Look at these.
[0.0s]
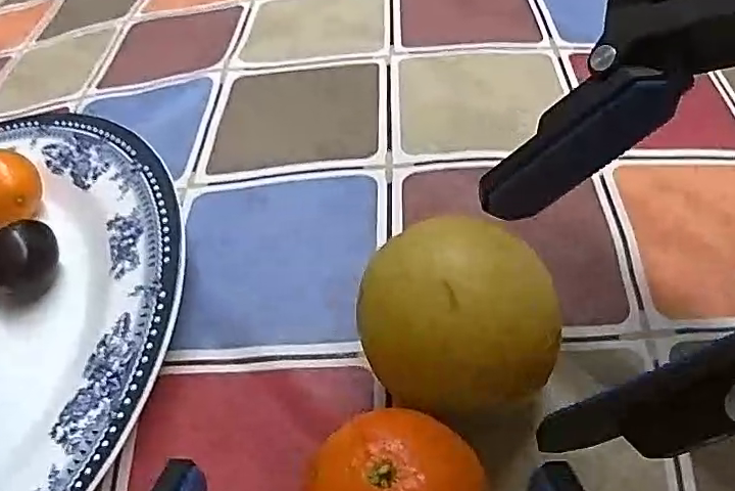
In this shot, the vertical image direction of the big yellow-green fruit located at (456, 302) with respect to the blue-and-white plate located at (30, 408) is up.
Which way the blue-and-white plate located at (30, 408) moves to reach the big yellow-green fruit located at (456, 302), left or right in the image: right.
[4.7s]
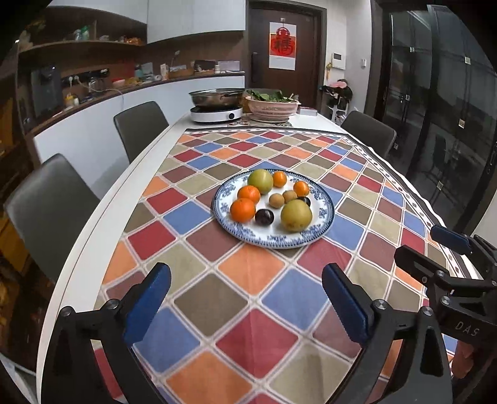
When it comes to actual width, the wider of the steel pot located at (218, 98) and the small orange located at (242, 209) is the steel pot.
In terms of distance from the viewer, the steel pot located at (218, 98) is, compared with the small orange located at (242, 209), farther.
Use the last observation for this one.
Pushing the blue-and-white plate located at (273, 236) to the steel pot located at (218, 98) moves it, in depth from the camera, farther
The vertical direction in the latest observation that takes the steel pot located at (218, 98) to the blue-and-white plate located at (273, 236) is down.
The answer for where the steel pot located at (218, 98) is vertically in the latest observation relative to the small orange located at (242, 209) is up.
